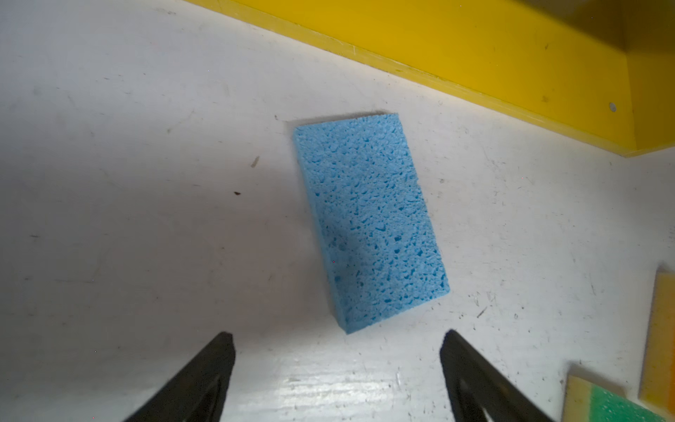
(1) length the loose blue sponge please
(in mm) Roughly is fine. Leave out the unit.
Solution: 121
